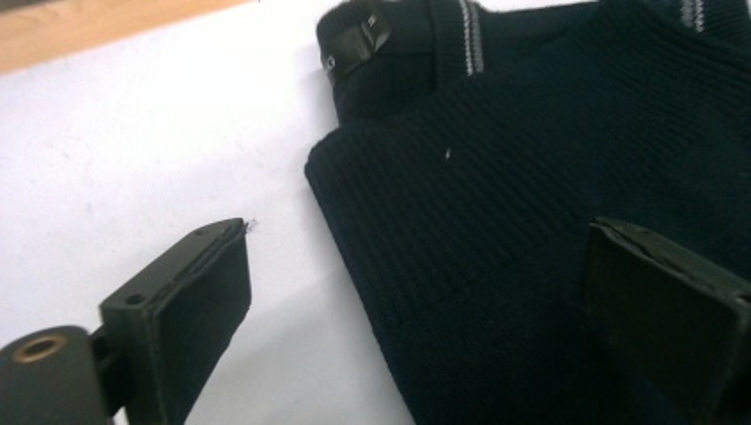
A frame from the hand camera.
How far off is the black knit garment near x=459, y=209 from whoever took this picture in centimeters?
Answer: Roughly 12.7 centimetres.
